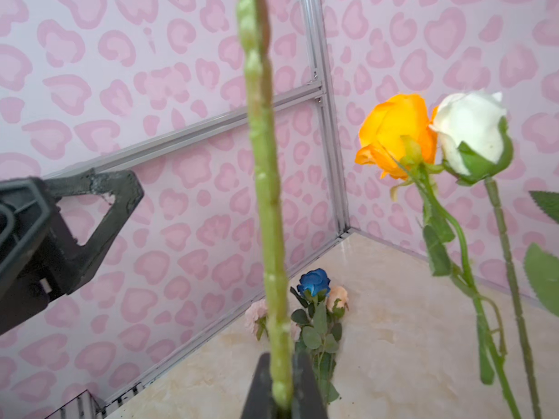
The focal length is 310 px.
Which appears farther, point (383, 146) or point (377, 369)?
point (377, 369)

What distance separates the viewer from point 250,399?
2.97 inches

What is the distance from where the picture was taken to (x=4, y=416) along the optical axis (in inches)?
22.05

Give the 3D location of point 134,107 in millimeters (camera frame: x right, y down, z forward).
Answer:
(-269, -178, 562)

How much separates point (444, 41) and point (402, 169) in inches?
17.29

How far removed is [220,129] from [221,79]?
0.11 metres

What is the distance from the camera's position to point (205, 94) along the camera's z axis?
63.0cm

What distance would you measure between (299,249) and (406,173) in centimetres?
67.1

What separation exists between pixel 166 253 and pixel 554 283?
631 mm

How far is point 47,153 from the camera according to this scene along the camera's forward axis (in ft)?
1.66

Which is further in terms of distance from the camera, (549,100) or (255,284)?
(255,284)

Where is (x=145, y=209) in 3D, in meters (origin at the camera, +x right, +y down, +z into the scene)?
(-0.270, -0.001, 0.617)

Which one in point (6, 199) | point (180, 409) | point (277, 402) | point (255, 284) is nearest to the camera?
point (277, 402)

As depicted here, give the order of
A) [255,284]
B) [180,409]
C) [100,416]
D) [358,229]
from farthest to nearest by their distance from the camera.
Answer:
[358,229] > [255,284] > [100,416] > [180,409]

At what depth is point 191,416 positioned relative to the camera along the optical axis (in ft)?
1.75

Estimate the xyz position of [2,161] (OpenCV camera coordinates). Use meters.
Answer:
(-0.433, -0.071, 0.476)

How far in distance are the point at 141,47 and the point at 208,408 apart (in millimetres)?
609

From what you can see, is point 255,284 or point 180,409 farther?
point 255,284

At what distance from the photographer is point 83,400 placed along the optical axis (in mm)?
610

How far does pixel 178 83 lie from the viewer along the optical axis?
595 mm

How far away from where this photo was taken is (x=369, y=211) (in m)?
0.85

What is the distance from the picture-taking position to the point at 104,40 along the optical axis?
511mm

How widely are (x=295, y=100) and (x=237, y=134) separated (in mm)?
162
